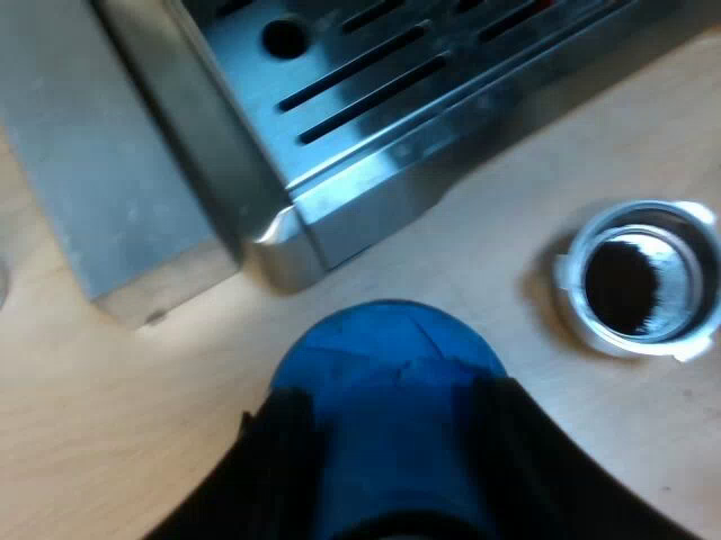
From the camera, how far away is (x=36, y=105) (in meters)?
0.262

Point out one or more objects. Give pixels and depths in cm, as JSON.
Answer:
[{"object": "metal holder", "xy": [643, 279], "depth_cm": 27.9}, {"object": "blue tamper", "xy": [389, 360], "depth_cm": 12.0}, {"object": "counter", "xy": [135, 428], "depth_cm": 28.4}, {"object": "espresso machine", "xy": [372, 123], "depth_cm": 25.3}]

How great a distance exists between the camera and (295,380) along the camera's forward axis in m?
0.124

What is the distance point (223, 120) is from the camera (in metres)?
0.258

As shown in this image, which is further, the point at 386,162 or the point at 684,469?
the point at 684,469

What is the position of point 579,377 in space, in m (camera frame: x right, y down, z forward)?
(0.088, 0.038, 0.289)

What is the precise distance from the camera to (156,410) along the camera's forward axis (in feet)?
0.937

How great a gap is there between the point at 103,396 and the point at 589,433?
202 mm

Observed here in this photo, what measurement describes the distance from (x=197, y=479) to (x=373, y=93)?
6.62 inches

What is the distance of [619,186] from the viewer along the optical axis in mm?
309

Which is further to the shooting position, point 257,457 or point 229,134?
point 229,134

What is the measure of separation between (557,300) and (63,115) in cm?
20.9

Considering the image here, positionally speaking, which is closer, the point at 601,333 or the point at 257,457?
the point at 257,457

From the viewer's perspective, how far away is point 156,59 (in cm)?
26.6

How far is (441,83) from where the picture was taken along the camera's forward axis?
0.257 meters

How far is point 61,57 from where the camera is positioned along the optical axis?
10.47 inches

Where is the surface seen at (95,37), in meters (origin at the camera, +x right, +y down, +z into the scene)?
(-0.106, -0.097, 0.268)

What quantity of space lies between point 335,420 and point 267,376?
0.602 feet
